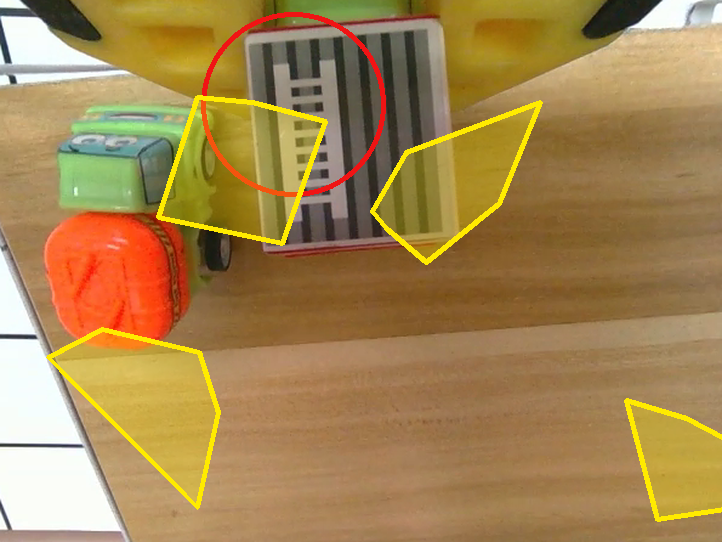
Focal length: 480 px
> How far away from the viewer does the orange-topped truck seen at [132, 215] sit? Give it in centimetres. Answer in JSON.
{"result_cm": 9.7}
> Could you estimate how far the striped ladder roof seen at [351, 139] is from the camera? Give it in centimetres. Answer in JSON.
{"result_cm": 6.2}
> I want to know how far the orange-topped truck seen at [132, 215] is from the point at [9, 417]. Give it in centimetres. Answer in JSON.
{"result_cm": 36.4}
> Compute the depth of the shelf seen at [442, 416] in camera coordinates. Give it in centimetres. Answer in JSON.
{"result_cm": 15.8}
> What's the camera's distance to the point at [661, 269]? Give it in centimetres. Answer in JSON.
{"result_cm": 13.7}
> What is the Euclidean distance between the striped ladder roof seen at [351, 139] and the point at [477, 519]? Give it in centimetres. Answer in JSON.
{"result_cm": 16.8}
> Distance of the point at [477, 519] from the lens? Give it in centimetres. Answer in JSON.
{"result_cm": 18.0}
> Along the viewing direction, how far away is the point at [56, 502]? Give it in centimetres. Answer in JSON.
{"result_cm": 39.7}
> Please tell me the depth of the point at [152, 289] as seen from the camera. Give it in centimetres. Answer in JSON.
{"result_cm": 9.7}
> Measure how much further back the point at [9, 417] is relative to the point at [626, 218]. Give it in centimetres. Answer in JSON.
{"result_cm": 22.9}
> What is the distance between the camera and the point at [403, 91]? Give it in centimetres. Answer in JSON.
{"result_cm": 6.2}
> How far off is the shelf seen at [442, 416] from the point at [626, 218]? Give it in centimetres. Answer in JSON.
{"result_cm": 8.2}
